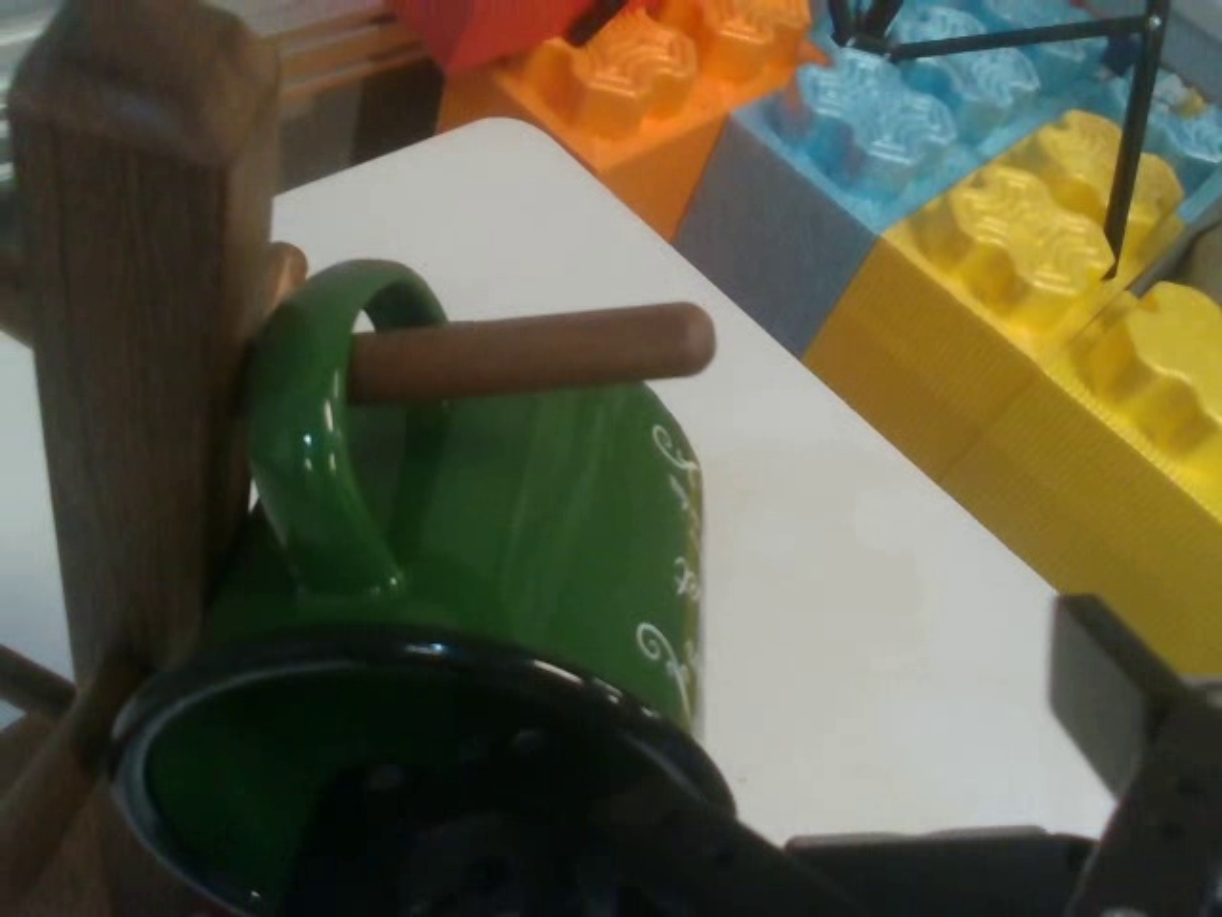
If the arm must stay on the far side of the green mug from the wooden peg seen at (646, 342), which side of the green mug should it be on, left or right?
left

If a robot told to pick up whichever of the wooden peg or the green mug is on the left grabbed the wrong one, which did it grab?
the wooden peg

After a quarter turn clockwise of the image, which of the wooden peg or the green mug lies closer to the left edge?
the green mug

